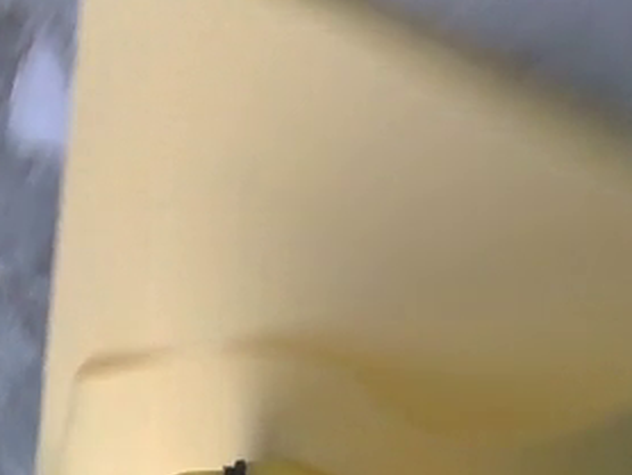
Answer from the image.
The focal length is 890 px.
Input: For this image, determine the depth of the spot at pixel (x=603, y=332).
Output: It's 2.6 in away.
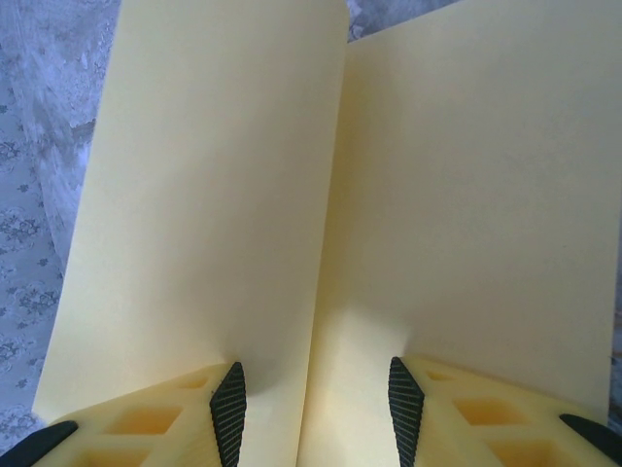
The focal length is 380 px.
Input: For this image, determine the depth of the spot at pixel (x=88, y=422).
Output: It's 2.5 in away.
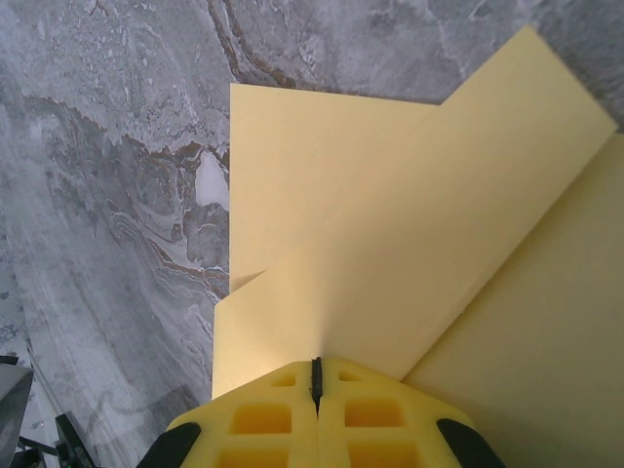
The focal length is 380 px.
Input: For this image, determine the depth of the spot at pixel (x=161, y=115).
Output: It's 5.1 in away.
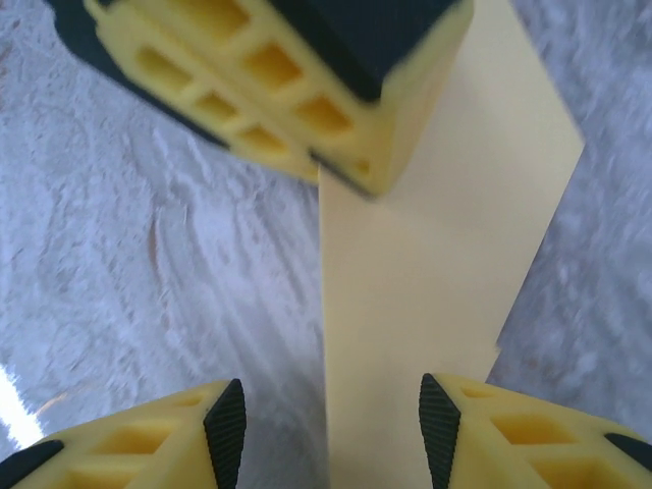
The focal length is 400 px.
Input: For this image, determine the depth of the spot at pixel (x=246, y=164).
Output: It's 5.9 in away.
